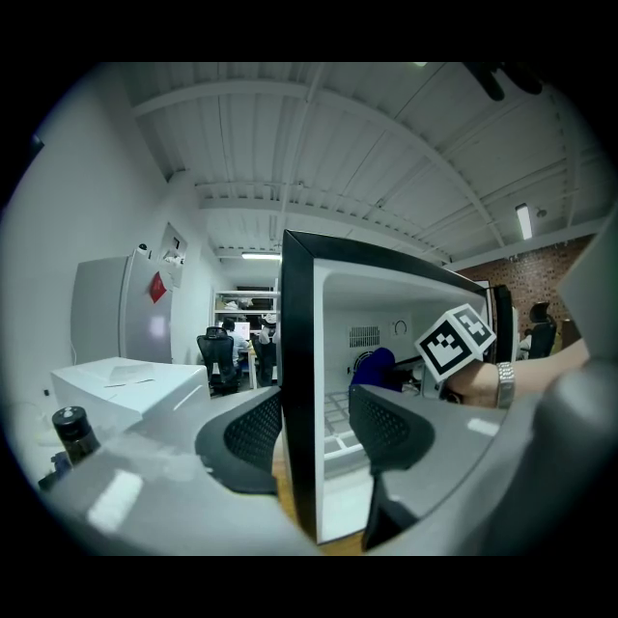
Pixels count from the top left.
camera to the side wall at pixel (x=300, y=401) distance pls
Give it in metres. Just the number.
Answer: 0.09
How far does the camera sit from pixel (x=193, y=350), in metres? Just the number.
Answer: 1.80
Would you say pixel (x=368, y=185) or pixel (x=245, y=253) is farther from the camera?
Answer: pixel (x=245, y=253)
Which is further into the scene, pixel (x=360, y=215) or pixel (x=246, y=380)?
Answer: pixel (x=246, y=380)
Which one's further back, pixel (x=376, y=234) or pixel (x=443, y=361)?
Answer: pixel (x=376, y=234)
